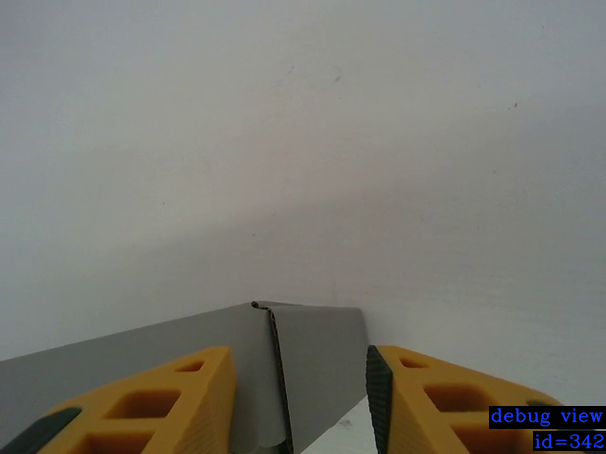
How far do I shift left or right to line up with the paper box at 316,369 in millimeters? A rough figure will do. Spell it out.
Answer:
Right by three millimetres.
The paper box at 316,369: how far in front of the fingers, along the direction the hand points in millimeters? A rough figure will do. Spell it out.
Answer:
Twenty-five millimetres.
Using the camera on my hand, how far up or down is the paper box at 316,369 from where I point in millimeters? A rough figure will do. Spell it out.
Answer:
Down by twenty-eight millimetres.
